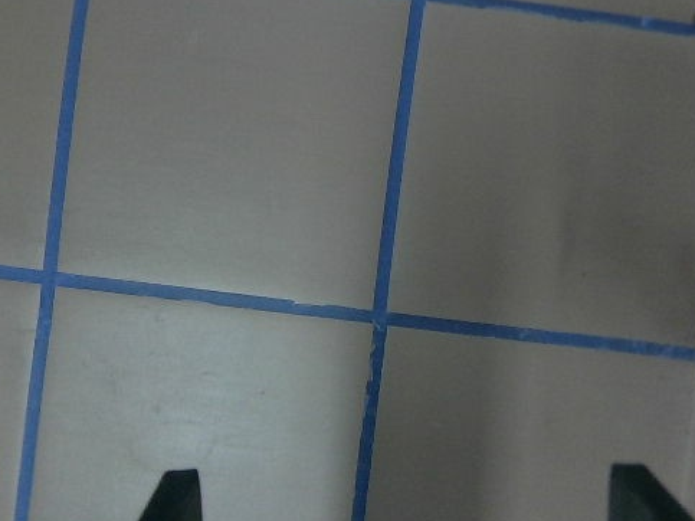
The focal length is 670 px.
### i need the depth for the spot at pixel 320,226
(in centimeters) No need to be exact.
49 cm.

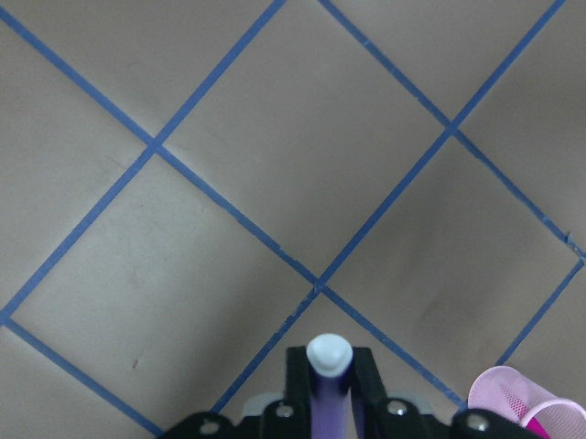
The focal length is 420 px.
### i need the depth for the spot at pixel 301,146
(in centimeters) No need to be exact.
48 cm.

